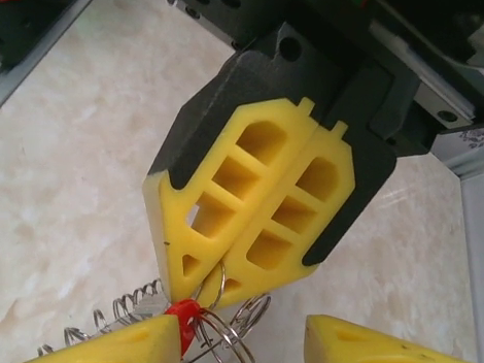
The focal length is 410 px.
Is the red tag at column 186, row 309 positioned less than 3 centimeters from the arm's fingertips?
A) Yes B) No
A) Yes
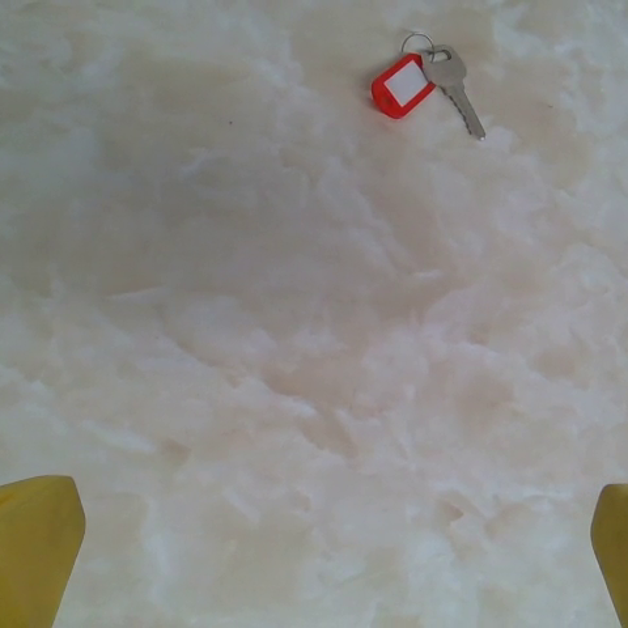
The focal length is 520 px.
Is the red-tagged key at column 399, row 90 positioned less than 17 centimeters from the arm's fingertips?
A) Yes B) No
B) No
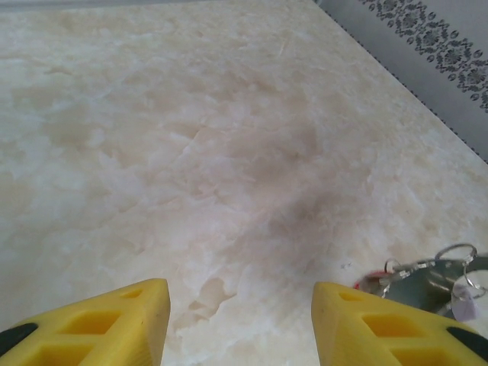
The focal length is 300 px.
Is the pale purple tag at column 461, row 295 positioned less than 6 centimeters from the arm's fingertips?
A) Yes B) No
B) No
